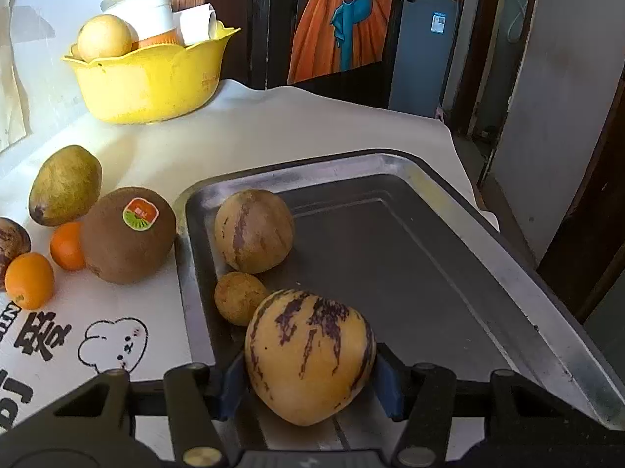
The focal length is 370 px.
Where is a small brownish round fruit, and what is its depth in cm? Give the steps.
Position in the image: (240, 298)
Edges: (222, 316), (251, 275)
Size in pixels = sqrt((251 - 222)^2 + (316 - 275)^2) = 50 px
Actual size: about 2.5 cm
Distance = focal length * actual size / size in pixels = 370 * 2.5 / 50 = 18.5 cm
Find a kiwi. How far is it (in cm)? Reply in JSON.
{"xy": [129, 236], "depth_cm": 17.6}
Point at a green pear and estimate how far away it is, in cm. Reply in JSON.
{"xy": [64, 184], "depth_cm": 21.0}
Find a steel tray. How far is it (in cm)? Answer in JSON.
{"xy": [430, 266], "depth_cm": 22.5}
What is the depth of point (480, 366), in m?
0.172
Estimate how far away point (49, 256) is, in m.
0.211
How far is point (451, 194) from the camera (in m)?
0.258
